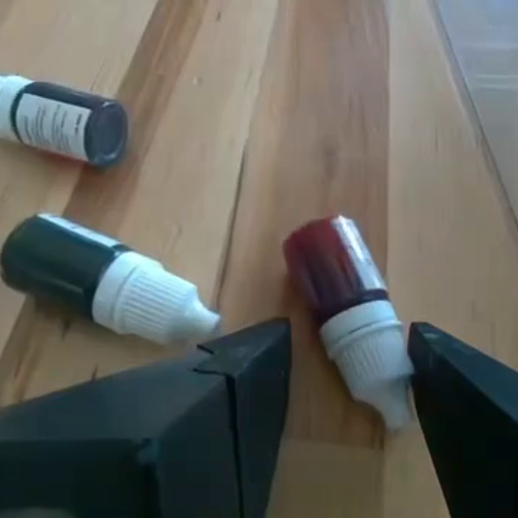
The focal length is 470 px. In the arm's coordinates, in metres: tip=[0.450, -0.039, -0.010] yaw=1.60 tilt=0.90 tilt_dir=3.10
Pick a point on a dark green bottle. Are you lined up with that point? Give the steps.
Dark green bottle: at (87, 275)
Where the gripper would land if lowered vertically: (356, 340)
Gap right in the picture ≈ -0.062 m
Gap up in the picture ≈ 0.010 m
Picture right, in the arm's axes = (cos(yaw), sin(yaw)) = (cos(1.60), sin(1.60)) = (-0.029, 1.000)
Picture up, in the arm's axes = (-sin(yaw), cos(yaw)) = (-1.000, -0.029)
Move = gap right × picture right + gap up × picture up = -0.062 × (-0.029, 1.000) + 0.010 × (-1.000, -0.029) = (-0.008, -0.062) m
New position = tip + move = (0.450, -0.039) + (-0.008, -0.062) = (0.442, -0.101) m
Length of the move = √((-0.008)² + (-0.062)²) = 0.063 m
Lined up (within 0.02 m)? 0.063 ≥ 0.02, so no
